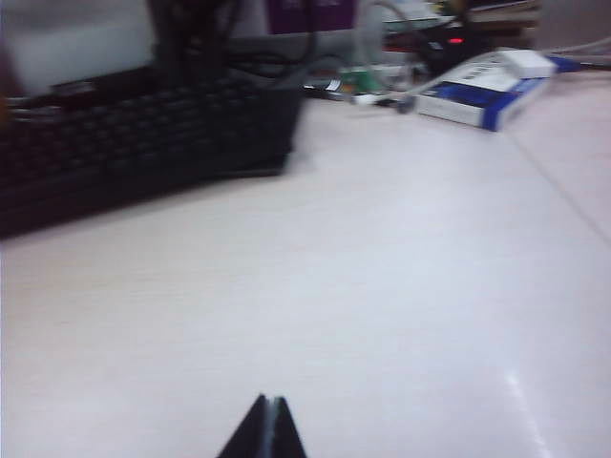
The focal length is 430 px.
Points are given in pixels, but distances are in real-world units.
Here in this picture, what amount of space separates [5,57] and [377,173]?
1.675 ft

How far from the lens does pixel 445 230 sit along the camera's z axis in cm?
33.4

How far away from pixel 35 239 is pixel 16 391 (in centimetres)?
15.9

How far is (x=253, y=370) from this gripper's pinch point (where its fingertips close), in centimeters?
16.1

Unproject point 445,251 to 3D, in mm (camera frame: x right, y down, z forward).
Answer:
(95, 15, 315)

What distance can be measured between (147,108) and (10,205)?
155mm

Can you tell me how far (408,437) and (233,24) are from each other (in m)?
0.468

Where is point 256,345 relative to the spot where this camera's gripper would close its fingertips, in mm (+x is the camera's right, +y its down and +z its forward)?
(-25, 32, 167)

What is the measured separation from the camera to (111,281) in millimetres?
317

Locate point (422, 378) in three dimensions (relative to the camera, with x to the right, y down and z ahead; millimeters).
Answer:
(59, 80, 236)

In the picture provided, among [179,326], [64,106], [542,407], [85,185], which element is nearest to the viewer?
[542,407]

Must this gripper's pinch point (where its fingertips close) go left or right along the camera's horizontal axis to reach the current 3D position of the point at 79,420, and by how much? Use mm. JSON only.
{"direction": "left", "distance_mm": 115}

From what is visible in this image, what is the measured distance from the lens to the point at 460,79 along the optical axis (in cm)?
52.1

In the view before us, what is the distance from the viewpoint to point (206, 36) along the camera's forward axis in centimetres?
48.2

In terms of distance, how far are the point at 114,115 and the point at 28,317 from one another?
0.220 meters

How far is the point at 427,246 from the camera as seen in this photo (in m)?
0.321

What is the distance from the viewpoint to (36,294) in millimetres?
312

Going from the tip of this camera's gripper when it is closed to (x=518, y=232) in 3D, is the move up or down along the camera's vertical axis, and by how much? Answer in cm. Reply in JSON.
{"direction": "up", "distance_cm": 3.6}

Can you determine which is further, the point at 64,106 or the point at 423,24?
the point at 423,24

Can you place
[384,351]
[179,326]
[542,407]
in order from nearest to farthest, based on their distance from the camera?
[542,407]
[384,351]
[179,326]

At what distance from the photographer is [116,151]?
1.268 ft

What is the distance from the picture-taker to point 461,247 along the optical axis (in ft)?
1.041

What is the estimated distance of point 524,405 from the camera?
219 millimetres

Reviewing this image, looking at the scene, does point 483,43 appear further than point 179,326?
Yes

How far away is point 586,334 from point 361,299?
13.1 centimetres

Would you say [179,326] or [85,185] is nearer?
[179,326]

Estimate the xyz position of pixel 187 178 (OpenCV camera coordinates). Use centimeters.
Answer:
(-11.4, -4.6, 39.3)
